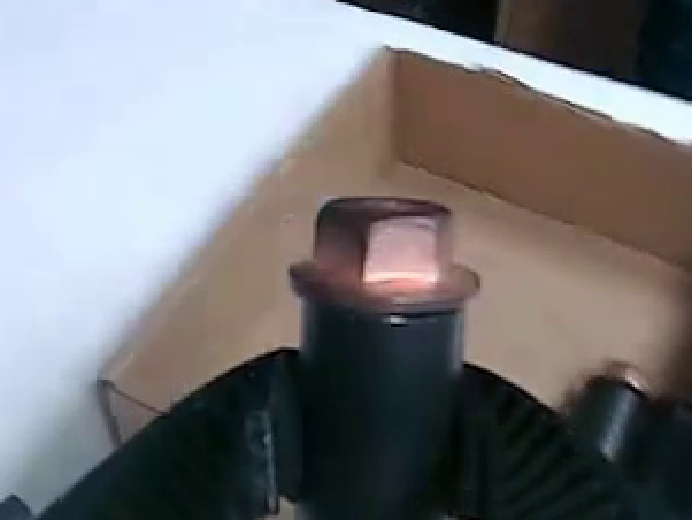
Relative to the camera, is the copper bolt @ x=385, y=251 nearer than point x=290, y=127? yes
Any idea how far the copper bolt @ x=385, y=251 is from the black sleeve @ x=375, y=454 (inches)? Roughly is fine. 1 in
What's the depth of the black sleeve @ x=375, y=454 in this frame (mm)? 124 mm
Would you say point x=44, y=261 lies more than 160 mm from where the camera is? yes
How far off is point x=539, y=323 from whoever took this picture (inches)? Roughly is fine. 13 in
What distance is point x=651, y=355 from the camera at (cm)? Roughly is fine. 32 cm
